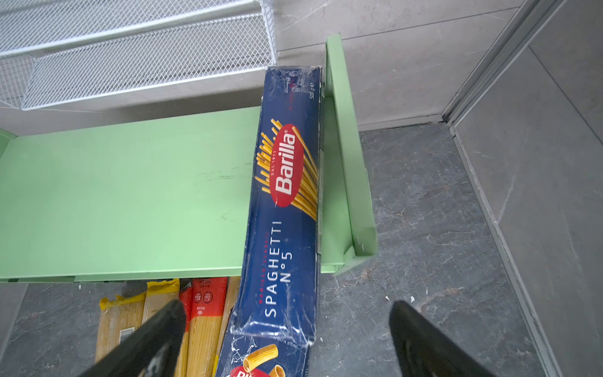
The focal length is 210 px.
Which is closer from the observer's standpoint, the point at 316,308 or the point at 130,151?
the point at 316,308

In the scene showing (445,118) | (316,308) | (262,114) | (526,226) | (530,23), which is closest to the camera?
(316,308)

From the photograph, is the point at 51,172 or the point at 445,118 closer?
the point at 51,172

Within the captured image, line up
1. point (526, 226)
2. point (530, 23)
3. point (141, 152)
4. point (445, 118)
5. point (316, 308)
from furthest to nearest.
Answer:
point (445, 118), point (526, 226), point (530, 23), point (141, 152), point (316, 308)

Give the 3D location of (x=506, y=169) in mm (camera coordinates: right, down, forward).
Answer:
(465, -38, 453)

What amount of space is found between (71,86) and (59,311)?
0.49 metres

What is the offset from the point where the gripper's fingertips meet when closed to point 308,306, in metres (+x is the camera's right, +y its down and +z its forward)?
(0.013, 0.035, 0.069)

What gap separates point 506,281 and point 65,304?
967 mm

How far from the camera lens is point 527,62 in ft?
1.28

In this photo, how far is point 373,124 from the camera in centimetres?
59.0

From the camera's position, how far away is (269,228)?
0.613 ft

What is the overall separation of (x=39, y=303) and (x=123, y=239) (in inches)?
21.44

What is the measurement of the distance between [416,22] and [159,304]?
0.69 m

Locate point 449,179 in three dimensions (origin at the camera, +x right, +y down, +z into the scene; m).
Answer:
(0.377, -0.020, 0.500)

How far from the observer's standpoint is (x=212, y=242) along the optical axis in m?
0.22

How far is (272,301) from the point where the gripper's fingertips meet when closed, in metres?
0.08

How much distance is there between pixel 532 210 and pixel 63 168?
0.80 m

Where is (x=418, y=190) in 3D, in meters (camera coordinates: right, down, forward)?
(0.303, 0.004, 0.500)

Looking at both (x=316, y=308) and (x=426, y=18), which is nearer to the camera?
(x=316, y=308)

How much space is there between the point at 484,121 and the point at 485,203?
0.18m

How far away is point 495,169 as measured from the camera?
1.575 ft

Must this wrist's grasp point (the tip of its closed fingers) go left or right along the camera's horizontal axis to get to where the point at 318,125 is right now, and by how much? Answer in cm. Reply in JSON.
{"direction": "right", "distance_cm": 2.9}

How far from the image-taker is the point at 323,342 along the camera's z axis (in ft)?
1.35

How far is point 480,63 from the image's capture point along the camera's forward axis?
0.45 m

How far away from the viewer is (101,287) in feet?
1.66

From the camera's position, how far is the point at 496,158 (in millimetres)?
475

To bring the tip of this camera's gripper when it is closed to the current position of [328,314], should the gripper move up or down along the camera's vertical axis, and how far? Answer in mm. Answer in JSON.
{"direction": "down", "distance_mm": 186}
